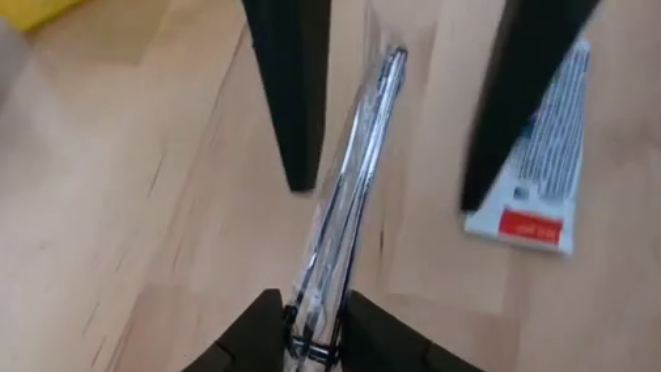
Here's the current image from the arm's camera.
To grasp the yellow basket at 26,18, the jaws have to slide left.
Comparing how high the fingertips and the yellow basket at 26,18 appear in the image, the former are lower.
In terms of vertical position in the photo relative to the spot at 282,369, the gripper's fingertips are further up.
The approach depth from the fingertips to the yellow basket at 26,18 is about 6.1 inches.
